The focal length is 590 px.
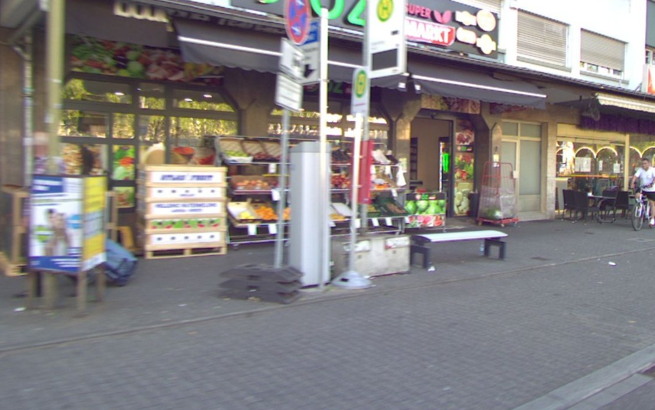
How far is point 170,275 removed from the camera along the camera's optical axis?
7.50 m

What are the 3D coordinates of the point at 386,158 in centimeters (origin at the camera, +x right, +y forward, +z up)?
(120, 1164, 91)

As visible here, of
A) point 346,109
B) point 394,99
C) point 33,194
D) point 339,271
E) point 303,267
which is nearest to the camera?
point 33,194

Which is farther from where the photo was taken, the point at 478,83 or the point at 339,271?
the point at 478,83

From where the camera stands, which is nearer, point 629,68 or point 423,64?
point 423,64

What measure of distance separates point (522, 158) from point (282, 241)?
36.4 ft

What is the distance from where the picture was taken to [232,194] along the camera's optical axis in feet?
34.5

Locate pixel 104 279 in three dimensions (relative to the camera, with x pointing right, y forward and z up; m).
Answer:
(-2.25, 6.20, -0.72)

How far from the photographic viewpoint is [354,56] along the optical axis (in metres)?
9.24

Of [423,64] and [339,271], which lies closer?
[339,271]

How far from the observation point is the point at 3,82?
27.3 ft

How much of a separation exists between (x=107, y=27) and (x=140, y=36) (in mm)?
383

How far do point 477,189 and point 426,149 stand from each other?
2.37 meters

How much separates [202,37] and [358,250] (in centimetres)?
331

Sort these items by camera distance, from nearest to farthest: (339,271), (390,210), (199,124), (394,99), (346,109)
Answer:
(339,271) < (390,210) < (394,99) < (199,124) < (346,109)

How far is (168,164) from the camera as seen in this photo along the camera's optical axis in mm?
9530

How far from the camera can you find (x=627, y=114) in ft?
60.2

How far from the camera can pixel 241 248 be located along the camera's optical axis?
9.54 meters

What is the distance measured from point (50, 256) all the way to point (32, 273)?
0.28m

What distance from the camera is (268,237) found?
992 centimetres

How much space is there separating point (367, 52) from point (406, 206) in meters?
4.33

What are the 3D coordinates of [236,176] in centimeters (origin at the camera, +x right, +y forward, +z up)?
(-147, 978, 45)

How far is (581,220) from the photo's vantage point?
50.3ft
